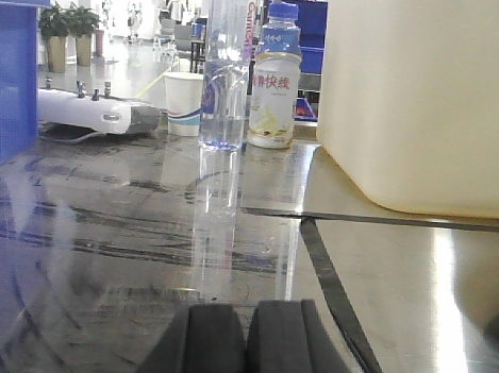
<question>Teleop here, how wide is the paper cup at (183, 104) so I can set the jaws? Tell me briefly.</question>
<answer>roughly 4.7 cm</answer>
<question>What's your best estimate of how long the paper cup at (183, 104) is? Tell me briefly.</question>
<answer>About 8.7 cm, I think.</answer>
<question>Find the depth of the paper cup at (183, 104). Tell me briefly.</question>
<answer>Roughly 71.8 cm.</answer>
